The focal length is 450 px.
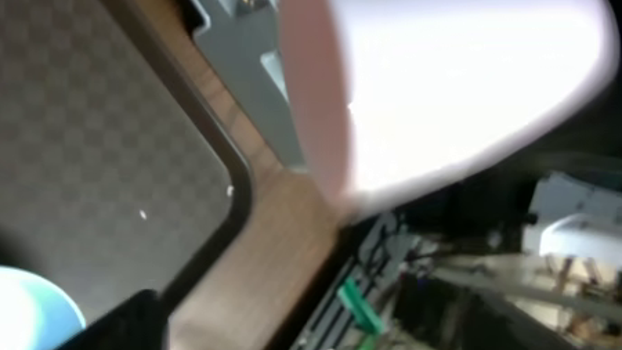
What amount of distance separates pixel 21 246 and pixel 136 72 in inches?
5.42

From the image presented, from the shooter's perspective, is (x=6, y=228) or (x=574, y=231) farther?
(x=574, y=231)

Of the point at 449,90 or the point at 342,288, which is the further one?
the point at 342,288

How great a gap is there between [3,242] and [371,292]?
1.132 feet

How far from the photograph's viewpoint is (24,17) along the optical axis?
27.3 cm

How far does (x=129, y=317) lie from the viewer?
0.081m

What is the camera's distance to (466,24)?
0.109 meters

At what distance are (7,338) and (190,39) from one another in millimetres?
239

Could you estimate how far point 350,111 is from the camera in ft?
0.331

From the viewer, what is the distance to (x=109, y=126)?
1.025 ft

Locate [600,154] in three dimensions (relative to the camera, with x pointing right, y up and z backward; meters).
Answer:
(0.094, 0.007, -0.145)

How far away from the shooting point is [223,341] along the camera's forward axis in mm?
391

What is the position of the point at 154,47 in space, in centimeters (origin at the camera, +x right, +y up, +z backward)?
(-11.5, 9.4, -32.5)

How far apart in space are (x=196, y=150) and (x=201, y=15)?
0.340ft

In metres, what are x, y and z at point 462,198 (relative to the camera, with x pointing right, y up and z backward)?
(0.149, -0.023, -0.443)

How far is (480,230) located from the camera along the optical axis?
0.436 m

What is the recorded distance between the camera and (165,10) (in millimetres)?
338

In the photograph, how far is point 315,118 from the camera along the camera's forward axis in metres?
0.119

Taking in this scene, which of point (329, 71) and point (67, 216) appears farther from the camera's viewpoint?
point (67, 216)

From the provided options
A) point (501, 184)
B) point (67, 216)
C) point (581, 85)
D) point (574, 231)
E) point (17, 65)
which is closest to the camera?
point (581, 85)

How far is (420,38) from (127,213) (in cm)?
27.7

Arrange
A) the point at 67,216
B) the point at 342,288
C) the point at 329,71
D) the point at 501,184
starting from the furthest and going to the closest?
the point at 342,288 > the point at 501,184 > the point at 67,216 > the point at 329,71

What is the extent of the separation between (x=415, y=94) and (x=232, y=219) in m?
0.297
